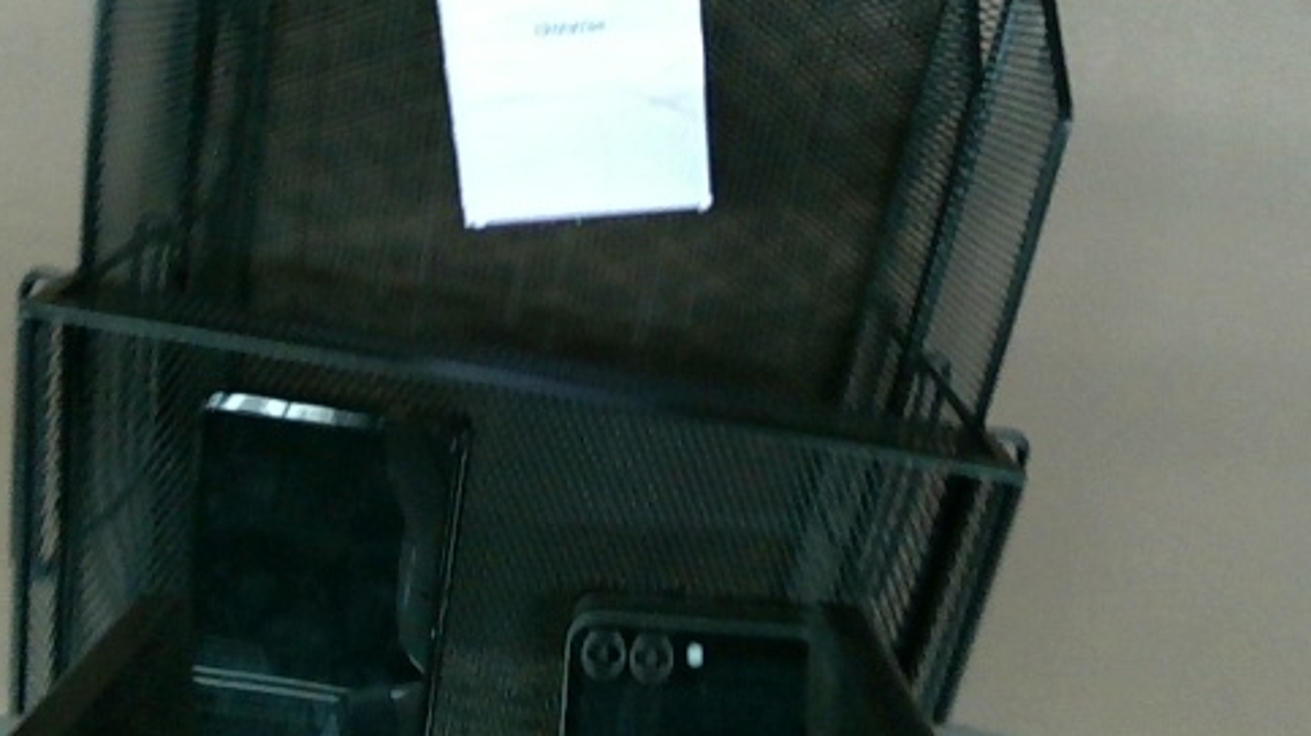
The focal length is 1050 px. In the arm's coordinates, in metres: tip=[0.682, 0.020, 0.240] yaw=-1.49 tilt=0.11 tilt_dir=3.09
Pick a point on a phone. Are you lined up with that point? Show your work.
Phone: at (685, 696)
Where the gripper would land: (553, 262)
Error right in the picture: about 0.038 m
Error up in the picture: about -0.090 m
Picture right, in the arm's axes = (cos(yaw), sin(yaw)) = (cos(-1.49), sin(-1.49)) = (0.081, -0.997)
Picture up, in the arm's axes = (-sin(yaw), cos(yaw)) = (0.997, 0.081)
Move = error right * picture right + error up * picture up = 0.038 * (0.081, -0.997) + (-0.090) * (0.997, 0.081) = (-0.087, -0.045) m
New position = tip + move = (0.682, 0.020) + (-0.087, -0.045) = (0.595, -0.025) m
Distance to move = sqrt((-0.087)^2 + (-0.045)^2) = 0.098 m
Lined up (within 0.02 m)? 0.098 >= 0.02, so no
